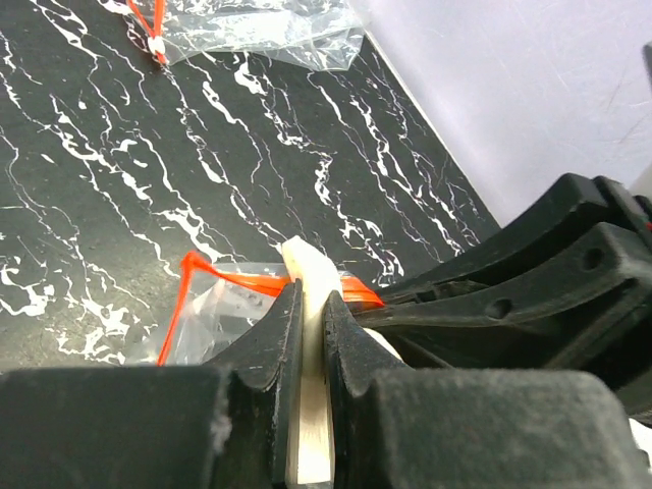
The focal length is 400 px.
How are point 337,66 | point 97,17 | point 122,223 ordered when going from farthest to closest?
point 337,66 > point 97,17 > point 122,223

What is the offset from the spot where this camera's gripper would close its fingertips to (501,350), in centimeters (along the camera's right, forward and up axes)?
(7.2, 0.2, -2.1)

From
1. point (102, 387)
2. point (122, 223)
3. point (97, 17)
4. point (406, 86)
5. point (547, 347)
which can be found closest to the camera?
point (102, 387)

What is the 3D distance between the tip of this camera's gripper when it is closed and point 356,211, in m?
0.325

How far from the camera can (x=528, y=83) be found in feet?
1.713

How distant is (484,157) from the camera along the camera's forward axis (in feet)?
1.996

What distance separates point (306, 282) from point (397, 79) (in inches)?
20.80

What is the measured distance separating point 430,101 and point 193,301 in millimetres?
479

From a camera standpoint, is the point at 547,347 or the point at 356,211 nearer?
the point at 547,347

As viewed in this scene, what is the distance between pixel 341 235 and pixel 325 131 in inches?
5.19

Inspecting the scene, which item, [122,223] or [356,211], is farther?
[356,211]

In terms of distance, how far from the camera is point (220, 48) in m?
0.422

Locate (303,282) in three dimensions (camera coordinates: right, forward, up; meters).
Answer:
(-0.006, 0.144, -0.013)

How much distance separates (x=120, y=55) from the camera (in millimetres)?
374

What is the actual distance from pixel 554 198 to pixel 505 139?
485mm

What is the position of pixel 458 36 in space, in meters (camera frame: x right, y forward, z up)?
(0.196, 0.552, 0.295)

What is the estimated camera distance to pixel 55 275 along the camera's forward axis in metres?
0.294

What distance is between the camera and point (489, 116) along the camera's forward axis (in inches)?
22.64

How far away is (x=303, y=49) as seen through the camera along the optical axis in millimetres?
447

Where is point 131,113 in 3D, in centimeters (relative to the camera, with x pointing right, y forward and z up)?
(-17.1, 36.2, 12.2)

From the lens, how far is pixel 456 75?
57.9cm

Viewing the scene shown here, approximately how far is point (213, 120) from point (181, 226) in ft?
0.400

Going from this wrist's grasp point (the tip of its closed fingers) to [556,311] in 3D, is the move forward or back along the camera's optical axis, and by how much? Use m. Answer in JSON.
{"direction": "back", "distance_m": 0.023}

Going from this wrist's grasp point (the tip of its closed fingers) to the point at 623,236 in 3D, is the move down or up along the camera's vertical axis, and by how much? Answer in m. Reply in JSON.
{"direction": "up", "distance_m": 0.022}

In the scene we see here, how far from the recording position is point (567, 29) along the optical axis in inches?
18.41

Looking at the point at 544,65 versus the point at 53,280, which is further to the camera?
the point at 544,65

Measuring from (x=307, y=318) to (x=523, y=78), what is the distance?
537 mm
